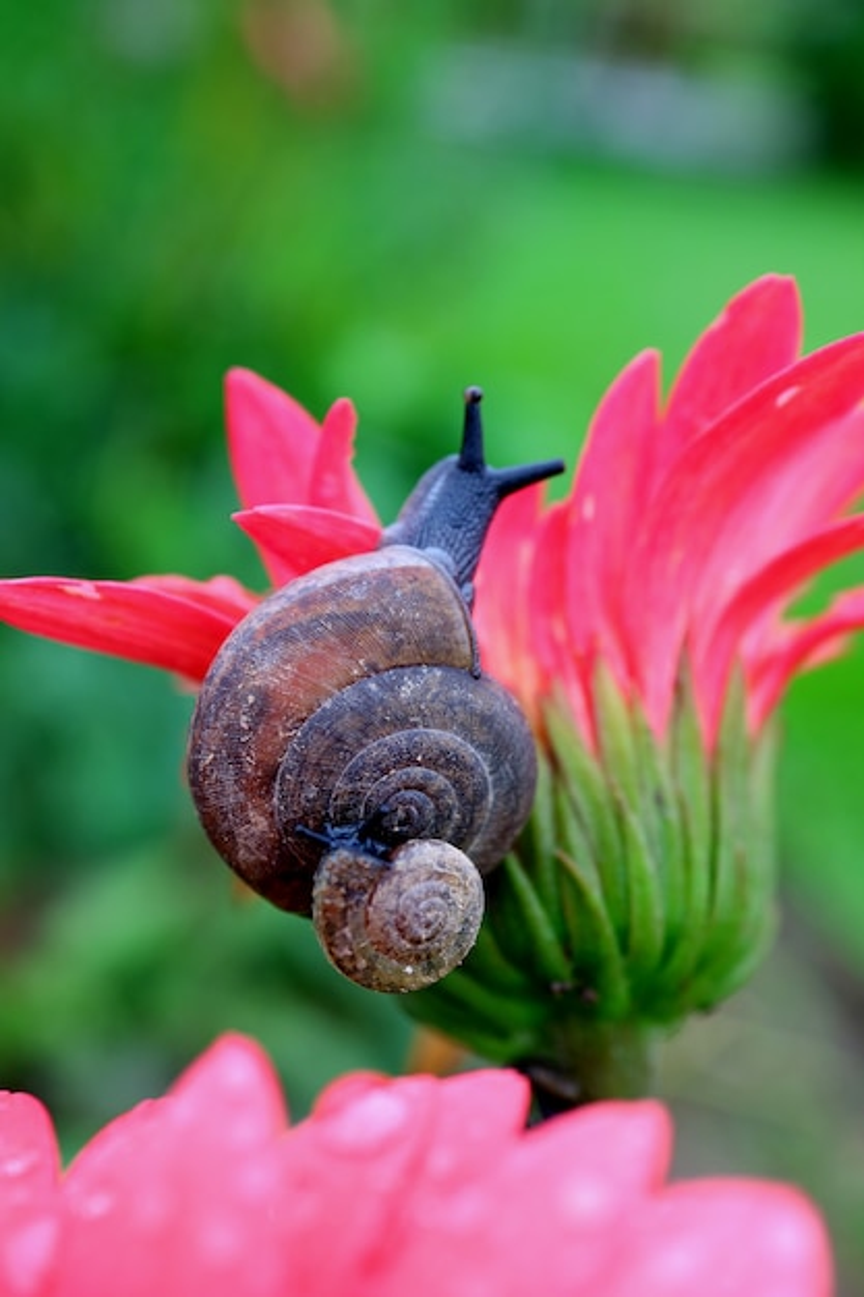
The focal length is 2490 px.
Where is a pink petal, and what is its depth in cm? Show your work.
Location: (610, 510)
Endpoints: (589, 651), (643, 353)
Apparent size = sqrt((643 - 589)^2 + (651 - 353)^2) = 303 px
Actual size ≈ 2.1 cm
Distance from the camera = focal length * actual size / apparent size = 2490 * 2.1 / 303 = 17.3 cm
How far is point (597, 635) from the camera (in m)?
0.176
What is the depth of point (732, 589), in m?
0.182
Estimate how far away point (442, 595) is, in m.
0.157
